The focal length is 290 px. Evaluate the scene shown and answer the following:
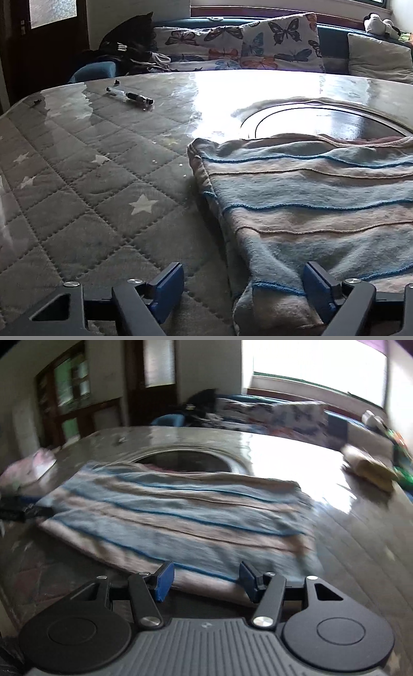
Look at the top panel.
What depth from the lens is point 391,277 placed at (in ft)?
0.471

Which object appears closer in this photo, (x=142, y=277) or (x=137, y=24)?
(x=142, y=277)

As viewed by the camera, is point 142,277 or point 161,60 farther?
point 161,60

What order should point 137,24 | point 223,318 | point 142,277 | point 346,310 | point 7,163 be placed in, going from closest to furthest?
point 346,310
point 223,318
point 142,277
point 7,163
point 137,24

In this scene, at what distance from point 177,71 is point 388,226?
169.1cm

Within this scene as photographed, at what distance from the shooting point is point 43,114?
0.459 m

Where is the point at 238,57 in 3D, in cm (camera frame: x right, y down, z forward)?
(19.4, -75.2, 185.2)

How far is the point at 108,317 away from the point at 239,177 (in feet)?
0.508

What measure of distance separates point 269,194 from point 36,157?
0.289 meters

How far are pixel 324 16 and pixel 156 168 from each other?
2.562 m

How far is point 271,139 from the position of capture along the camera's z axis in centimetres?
28.1

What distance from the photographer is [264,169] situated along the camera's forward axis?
0.232 m

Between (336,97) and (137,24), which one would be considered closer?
(336,97)

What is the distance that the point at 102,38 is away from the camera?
1971mm

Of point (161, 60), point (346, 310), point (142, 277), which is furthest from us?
point (161, 60)

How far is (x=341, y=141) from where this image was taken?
308 millimetres

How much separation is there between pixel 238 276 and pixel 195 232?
0.184 feet

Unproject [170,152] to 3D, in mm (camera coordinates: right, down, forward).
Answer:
(-38, -17, 309)

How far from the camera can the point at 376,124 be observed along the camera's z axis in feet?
1.265

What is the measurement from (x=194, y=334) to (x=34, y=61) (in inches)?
109.27

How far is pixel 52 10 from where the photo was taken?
210.8cm

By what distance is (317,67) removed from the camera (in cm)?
186.5

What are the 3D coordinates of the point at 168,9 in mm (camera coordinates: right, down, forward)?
(-310, -1174, 1910)
